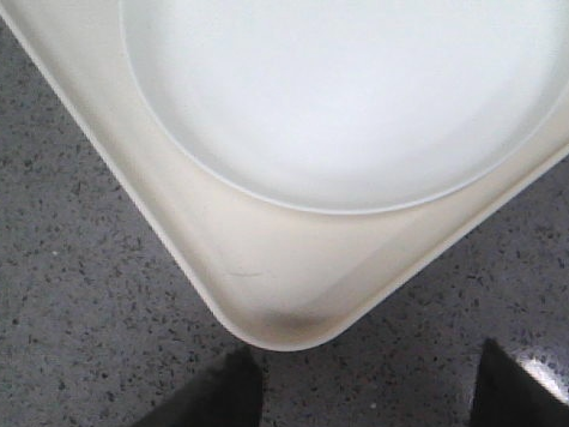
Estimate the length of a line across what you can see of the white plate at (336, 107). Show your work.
Physical size ≈ 15.9 cm
Opposite edges: (149, 106), (554, 106)
Size in the image = 554 - 149 = 405 px
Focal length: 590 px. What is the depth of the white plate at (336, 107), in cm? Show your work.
Depth = focal length · physical size / size in the image = 590 · 15.9 / 405 = 23.2 cm
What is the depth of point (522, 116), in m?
0.23
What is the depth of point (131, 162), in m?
0.24
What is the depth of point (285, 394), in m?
0.22
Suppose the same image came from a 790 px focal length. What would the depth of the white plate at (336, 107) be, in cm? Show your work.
Depth = focal length · physical size / size in the image = 790 · 15.9 / 405 = 31.0 cm
